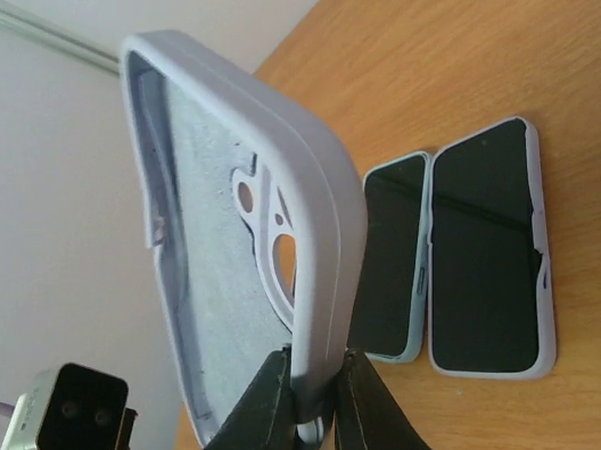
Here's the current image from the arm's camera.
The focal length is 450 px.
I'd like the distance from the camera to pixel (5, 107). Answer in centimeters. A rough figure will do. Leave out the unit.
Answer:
65
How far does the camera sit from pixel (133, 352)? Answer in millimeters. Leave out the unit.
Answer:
660
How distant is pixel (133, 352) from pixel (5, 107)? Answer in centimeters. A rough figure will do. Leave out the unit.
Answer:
40
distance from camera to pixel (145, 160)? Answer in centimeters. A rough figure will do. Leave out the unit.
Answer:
11
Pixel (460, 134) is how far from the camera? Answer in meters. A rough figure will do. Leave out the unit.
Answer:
0.31
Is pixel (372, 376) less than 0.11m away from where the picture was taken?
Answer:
Yep
